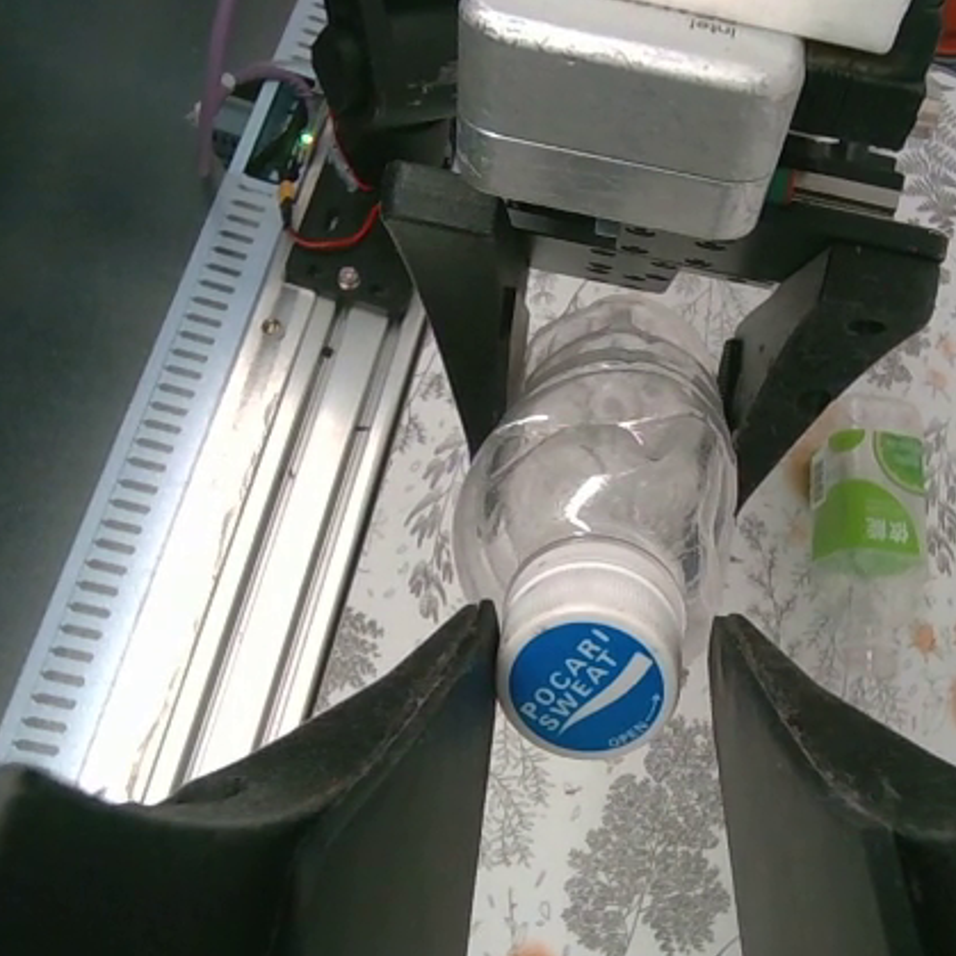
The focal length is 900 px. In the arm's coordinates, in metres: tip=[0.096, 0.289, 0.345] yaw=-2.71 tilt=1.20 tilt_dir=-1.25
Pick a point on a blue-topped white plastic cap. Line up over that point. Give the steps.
Blue-topped white plastic cap: pixel (589, 681)
Spot straight below the gripper: (603, 632)
Gap right in the image ≈ -0.004 m
Gap up in the image ≈ -0.009 m
Image right, in the arm's axes = (cos(yaw), sin(yaw)) = (cos(-2.71), sin(-2.71)) = (-0.908, -0.418)
Image up, in the arm's axes = (-sin(yaw), cos(yaw)) = (0.418, -0.908)
Move = gap right × image right + gap up × image up = -0.004 × (-0.908, -0.418) + (-0.009) × (0.418, -0.908) = (0.000, 0.010) m
Target = tip + move = (0.096, 0.289) + (0.000, 0.010) = (0.096, 0.299) m
Distance to move = √(0.000² + 0.010²) = 0.010 m
Already lined up (within 0.02 m)? 0.010 < 0.02, so yes
